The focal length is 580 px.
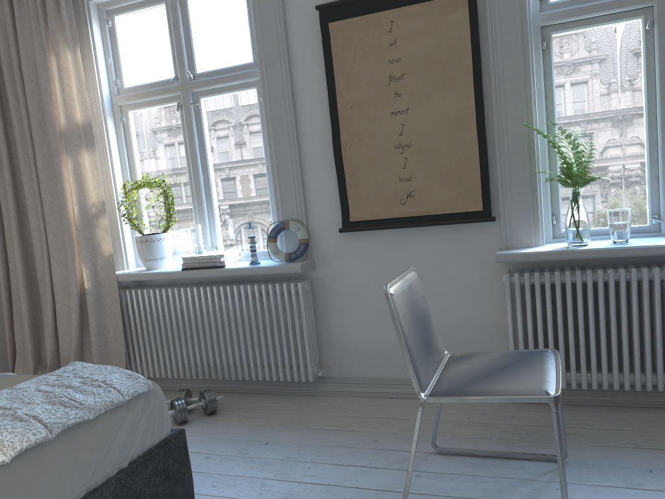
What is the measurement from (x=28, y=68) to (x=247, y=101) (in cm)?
127

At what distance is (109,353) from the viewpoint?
3.46 metres

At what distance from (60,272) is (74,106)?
97cm

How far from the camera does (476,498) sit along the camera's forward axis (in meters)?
2.01

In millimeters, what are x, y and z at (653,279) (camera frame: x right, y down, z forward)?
(1365, 83, 2447)

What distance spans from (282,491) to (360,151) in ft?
5.31

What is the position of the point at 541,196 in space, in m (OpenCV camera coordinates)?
(0.97, -0.29, 2.67)

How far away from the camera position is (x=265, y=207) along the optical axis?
10.9 ft

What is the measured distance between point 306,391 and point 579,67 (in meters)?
2.14

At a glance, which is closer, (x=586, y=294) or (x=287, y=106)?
(x=586, y=294)

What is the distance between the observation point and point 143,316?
341cm

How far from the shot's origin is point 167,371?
344 centimetres

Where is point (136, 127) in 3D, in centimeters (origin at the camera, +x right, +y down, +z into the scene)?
(-120, -82, 353)

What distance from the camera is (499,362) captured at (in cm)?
203

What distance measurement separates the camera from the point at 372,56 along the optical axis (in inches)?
110

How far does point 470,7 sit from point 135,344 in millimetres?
2593

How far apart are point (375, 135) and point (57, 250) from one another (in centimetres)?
200

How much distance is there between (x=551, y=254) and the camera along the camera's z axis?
8.24 ft

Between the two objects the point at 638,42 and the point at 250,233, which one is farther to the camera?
the point at 250,233

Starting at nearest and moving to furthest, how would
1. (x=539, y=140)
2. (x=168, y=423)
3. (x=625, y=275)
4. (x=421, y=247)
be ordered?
1. (x=168, y=423)
2. (x=625, y=275)
3. (x=539, y=140)
4. (x=421, y=247)

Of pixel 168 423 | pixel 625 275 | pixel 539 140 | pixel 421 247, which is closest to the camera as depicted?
pixel 168 423

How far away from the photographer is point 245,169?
3.32 meters

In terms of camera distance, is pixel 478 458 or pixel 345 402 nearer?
pixel 478 458
